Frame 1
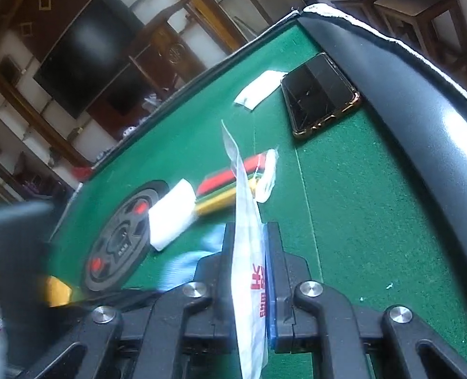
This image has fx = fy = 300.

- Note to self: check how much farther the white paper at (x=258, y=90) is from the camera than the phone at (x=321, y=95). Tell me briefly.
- My estimate is 14 cm.
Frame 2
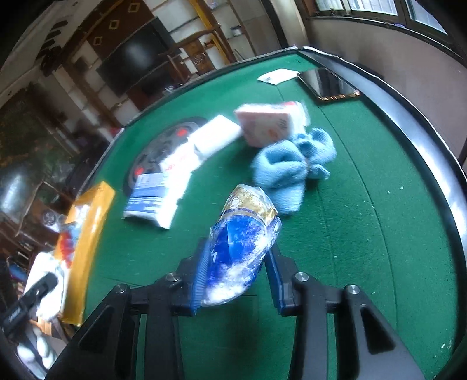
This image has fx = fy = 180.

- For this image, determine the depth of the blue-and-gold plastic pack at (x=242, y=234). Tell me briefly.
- That's 10 cm.
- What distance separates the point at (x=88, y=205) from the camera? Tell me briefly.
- 37 cm, roughly.
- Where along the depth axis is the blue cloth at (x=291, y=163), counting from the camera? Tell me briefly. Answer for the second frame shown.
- The blue cloth at (x=291, y=163) sits about 14 cm away.
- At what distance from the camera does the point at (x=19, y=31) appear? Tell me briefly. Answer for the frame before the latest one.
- 206 cm or so.
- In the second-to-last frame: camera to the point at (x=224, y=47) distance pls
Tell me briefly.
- It's about 222 cm away.
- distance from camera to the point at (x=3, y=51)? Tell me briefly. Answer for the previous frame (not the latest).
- 218 cm.
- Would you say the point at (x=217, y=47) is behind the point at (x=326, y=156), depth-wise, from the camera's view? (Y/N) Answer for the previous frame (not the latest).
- Y
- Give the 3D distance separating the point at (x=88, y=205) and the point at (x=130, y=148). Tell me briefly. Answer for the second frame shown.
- Estimated: 22 cm.
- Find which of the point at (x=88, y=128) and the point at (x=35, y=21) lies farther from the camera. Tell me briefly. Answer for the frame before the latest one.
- I'd go with the point at (x=88, y=128).
